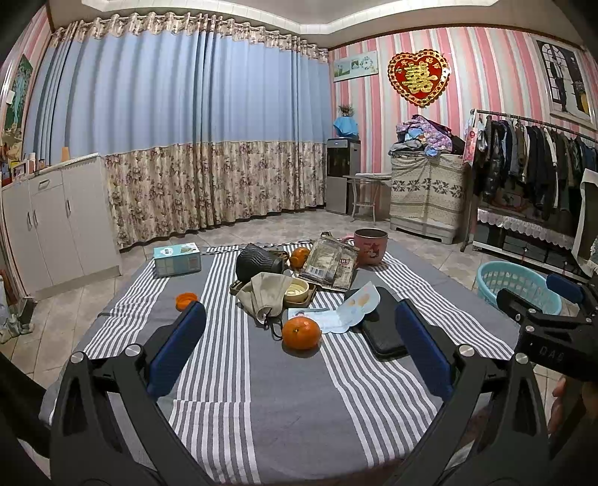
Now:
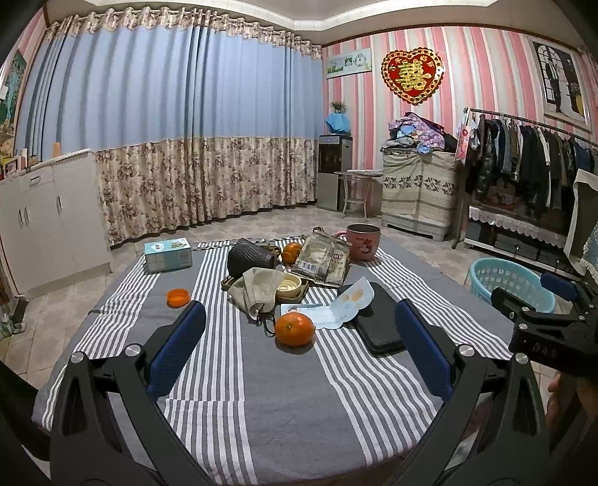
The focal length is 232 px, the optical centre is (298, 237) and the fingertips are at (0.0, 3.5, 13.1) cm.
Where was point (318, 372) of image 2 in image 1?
[323, 375]
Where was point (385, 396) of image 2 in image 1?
[388, 399]
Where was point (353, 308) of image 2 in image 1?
[359, 312]
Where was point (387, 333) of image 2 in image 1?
[392, 337]
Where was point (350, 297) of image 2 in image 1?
[357, 302]
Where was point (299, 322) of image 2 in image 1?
[305, 326]
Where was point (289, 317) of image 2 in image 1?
[296, 322]
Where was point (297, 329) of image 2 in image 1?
[303, 333]
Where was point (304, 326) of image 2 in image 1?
[310, 331]
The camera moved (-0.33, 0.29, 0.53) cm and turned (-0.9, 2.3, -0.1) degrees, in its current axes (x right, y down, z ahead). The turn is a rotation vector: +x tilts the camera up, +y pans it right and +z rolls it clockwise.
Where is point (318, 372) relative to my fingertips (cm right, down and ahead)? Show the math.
Match in image 1: (323, 375)
Lens distortion: too large to triangulate
Estimated depth ≈ 22.7 cm
Right of the camera ≈ 2.2 cm
Down from the camera ≈ 15.1 cm
Offset = (right, down, depth) - fingertips = (2.2, 15.1, 22.7) - (0.0, 3.5, 13.1) = (2.2, 11.6, 9.6) cm
Between the fingers? no
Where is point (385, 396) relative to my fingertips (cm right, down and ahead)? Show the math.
Match in image 1: (388, 399)
Lens distortion: too large to triangulate
Estimated depth ≈ 18.3 cm
Right of the camera ≈ 8.8 cm
Down from the camera ≈ 16.2 cm
Offset = (right, down, depth) - fingertips = (8.8, 16.2, 18.3) - (0.0, 3.5, 13.1) = (8.8, 12.7, 5.2) cm
Between the fingers? no
